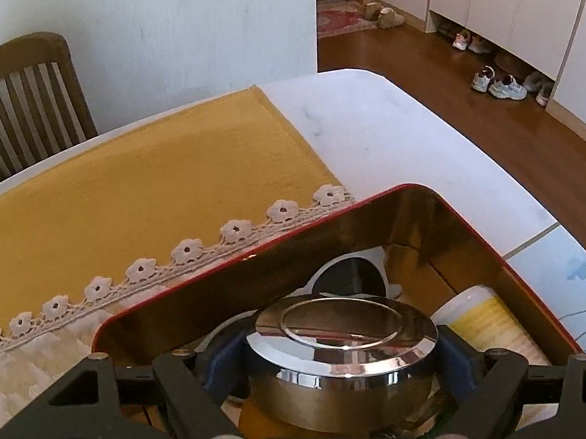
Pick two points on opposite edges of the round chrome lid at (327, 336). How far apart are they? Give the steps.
Physical size: about 6.5 cm
Endpoints: (249, 334), (436, 339)
Apparent size = sqrt((436 - 249)^2 + (339 - 334)^2) = 187 px
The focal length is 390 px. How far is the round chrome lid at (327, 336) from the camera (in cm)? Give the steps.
Depth = focal length * physical size / apparent size = 390 * 6.5 / 187 = 13.6 cm
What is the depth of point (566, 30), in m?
1.343
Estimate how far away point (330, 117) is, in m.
0.333
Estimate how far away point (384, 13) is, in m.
2.189
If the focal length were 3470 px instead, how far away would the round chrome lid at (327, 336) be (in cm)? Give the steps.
Depth = focal length * physical size / apparent size = 3470 * 6.5 / 187 = 120.6 cm
